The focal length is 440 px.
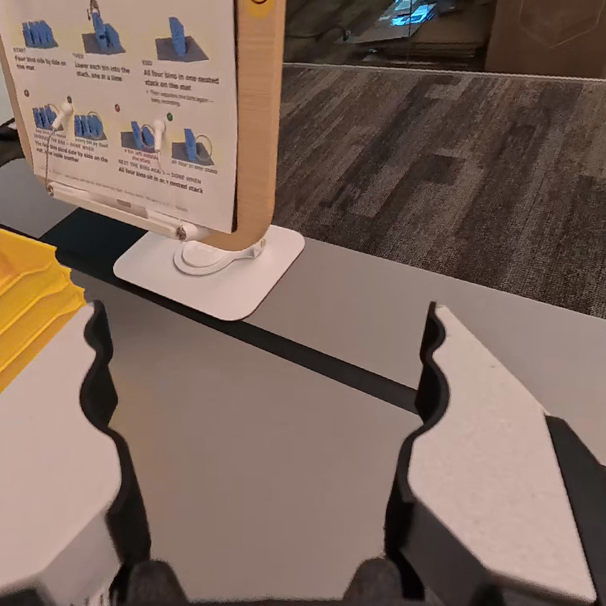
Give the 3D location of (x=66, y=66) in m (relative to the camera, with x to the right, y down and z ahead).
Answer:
(-0.221, -0.214, 0.402)

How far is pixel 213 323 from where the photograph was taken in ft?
1.640

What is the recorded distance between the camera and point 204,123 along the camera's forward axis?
35.1 cm

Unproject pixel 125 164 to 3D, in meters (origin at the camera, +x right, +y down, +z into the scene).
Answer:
(-0.170, -0.128, 0.410)

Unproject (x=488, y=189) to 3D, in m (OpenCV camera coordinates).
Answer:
(0.696, -0.426, 1.799)

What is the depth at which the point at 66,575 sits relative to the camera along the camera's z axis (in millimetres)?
57

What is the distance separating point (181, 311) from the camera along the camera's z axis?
520mm

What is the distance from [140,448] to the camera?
40.0 centimetres

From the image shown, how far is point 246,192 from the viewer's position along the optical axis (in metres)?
0.360

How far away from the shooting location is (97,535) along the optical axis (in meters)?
0.062

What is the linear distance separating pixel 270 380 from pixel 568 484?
1.239 feet

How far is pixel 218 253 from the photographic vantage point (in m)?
0.564

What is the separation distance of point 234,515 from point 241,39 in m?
0.359

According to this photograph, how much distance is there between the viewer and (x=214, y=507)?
1.169ft
